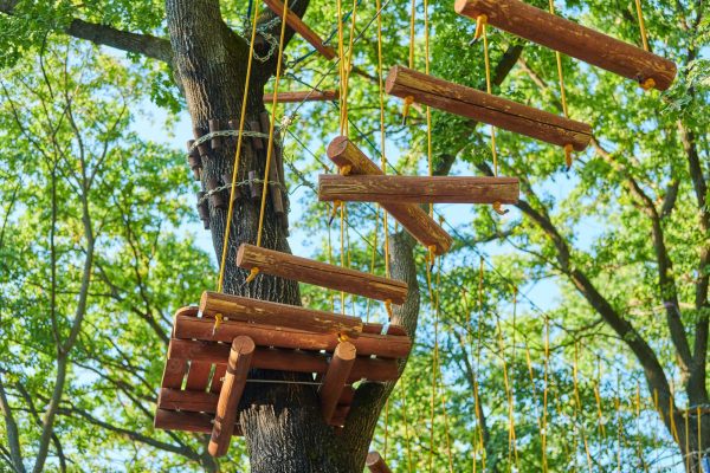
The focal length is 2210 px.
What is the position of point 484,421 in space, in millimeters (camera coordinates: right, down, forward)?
(1127, 1611, 19203)

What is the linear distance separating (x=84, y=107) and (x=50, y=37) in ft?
9.26

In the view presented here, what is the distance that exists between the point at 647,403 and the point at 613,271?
362cm

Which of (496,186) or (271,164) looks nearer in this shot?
(496,186)

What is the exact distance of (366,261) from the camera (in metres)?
19.5

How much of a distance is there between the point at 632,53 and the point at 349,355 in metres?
1.90

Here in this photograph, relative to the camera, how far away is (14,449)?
14.6 meters

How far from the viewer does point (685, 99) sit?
10.7 metres

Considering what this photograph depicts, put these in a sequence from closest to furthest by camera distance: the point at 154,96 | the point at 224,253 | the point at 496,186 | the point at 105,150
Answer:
the point at 496,186 < the point at 224,253 < the point at 154,96 < the point at 105,150

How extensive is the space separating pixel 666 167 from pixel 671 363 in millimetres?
2124

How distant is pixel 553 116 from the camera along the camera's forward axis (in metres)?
6.11

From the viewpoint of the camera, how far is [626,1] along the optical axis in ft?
50.4

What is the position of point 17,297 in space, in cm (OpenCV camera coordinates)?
(-288, 52, 1881)

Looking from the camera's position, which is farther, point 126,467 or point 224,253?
point 126,467

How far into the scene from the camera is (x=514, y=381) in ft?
59.0

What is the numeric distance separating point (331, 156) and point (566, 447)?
965 cm

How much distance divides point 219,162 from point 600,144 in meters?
10.6

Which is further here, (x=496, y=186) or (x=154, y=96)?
(x=154, y=96)

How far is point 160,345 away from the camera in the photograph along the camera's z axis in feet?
68.5

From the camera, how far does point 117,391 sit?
2105cm

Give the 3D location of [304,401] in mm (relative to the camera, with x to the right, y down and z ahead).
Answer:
(-178, 583, 7793)

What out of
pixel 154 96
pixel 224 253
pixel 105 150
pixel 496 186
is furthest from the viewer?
pixel 105 150

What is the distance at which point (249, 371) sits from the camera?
25.6 feet
